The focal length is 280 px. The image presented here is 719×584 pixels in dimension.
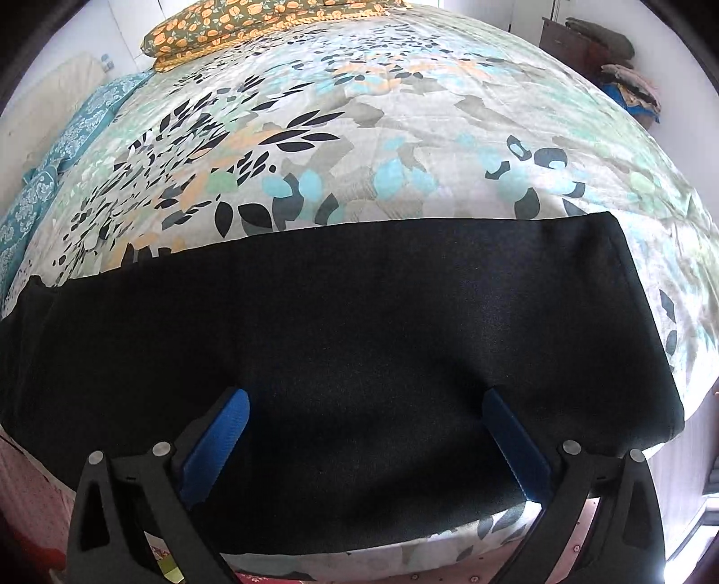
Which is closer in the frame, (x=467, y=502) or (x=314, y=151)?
(x=467, y=502)

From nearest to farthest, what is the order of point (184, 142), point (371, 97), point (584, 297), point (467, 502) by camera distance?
point (467, 502)
point (584, 297)
point (371, 97)
point (184, 142)

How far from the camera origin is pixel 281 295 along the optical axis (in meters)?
0.126

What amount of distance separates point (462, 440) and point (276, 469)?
81 mm

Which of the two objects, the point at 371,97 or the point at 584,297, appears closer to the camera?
the point at 584,297

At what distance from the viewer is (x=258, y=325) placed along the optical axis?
12.2cm

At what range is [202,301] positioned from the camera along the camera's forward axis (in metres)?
0.129

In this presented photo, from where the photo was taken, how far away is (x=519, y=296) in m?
0.117

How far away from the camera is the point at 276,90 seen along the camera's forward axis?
0.265 meters

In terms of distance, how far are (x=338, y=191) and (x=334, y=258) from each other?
2.42 inches

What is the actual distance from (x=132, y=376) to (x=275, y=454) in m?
0.106

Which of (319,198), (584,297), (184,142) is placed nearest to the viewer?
(584,297)

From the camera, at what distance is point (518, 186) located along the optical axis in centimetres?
15.6

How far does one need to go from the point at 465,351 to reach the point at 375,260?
5.8 centimetres

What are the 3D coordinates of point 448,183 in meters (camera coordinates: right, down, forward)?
(0.054, -0.081, 0.159)

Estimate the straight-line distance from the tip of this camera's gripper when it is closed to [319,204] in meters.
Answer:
0.110

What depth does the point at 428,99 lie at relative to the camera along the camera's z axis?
0.218 metres

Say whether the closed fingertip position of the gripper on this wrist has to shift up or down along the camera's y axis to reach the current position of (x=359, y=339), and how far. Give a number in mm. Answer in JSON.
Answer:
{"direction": "up", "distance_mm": 24}

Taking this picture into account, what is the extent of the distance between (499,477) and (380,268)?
0.110 metres

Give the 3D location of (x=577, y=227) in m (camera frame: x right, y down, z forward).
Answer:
(0.128, -0.049, 0.124)

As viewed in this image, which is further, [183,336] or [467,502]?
[183,336]

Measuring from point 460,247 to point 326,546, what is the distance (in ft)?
0.504

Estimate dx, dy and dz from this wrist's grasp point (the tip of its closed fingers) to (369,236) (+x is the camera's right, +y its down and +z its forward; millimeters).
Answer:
(1, -72, 3)

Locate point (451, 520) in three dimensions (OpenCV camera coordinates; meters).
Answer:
(0.037, 0.090, 0.088)

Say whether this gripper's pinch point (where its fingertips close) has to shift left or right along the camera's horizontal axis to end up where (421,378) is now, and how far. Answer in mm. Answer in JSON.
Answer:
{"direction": "right", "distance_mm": 23}

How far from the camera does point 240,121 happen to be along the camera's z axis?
0.241 m

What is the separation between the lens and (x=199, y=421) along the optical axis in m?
0.078
